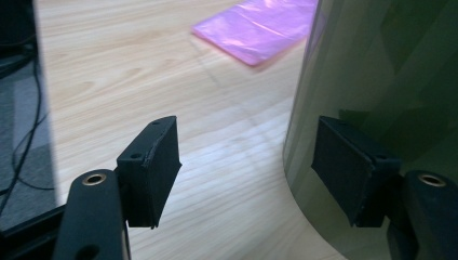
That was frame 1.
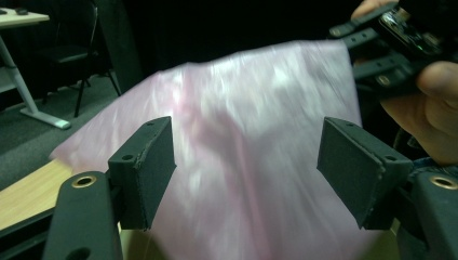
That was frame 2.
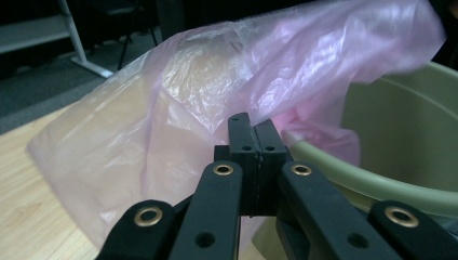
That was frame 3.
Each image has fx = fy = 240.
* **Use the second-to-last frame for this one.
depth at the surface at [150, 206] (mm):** 80
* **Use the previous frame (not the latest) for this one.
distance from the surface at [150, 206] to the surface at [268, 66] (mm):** 120
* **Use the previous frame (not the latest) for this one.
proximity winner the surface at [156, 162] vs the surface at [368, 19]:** surface at [156, 162]
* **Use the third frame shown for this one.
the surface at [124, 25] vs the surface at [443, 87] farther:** surface at [124, 25]
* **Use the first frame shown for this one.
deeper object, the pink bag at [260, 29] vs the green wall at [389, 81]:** pink bag
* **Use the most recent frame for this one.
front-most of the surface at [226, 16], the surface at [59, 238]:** surface at [59, 238]
